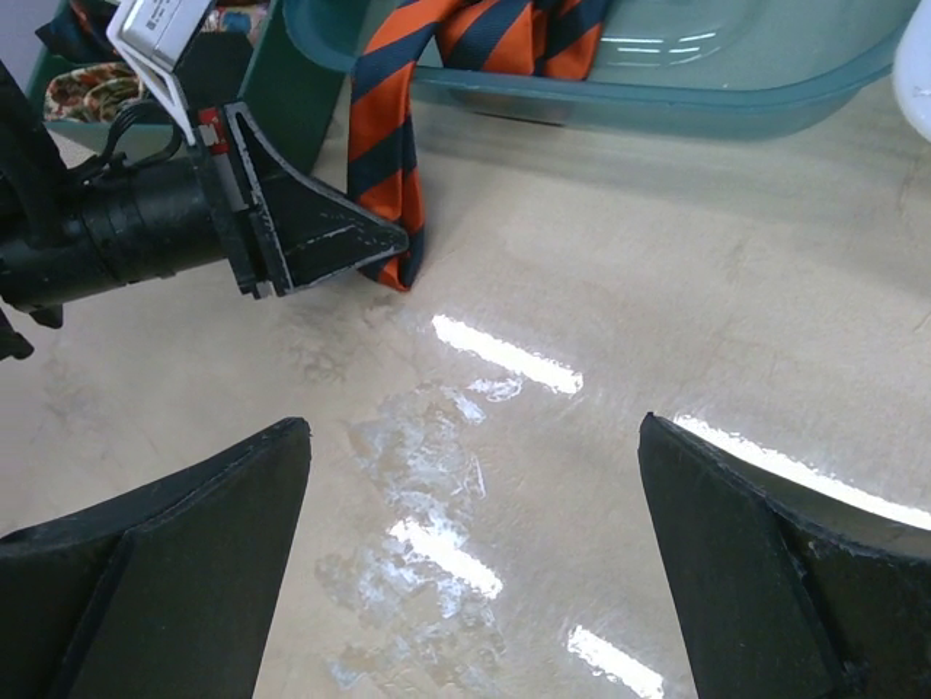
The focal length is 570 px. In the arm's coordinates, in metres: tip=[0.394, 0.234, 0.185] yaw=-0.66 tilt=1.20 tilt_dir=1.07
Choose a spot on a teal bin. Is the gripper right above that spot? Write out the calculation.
Teal bin: at (288, 91)
Spot straight below the gripper: (595, 478)
Offset right in the picture ≈ -0.173 m
Offset up in the picture ≈ 0.249 m
Picture right, in the arm's axes = (cos(yaw), sin(yaw)) = (cos(-0.66), sin(-0.66)) = (0.790, -0.613)
Picture up, in the arm's axes = (-sin(yaw), cos(yaw)) = (0.613, 0.790)
Move = offset right × picture right + offset up × picture up = -0.173 × (0.790, -0.613) + 0.249 × (0.613, 0.790) = (0.016, 0.303) m
Target = tip + move = (0.394, 0.234) + (0.016, 0.303) = (0.410, 0.537) m
Distance to move = √(0.016² + 0.303²) = 0.303 m
Lined up (within 0.02 m)? 0.303 ≥ 0.02, so no
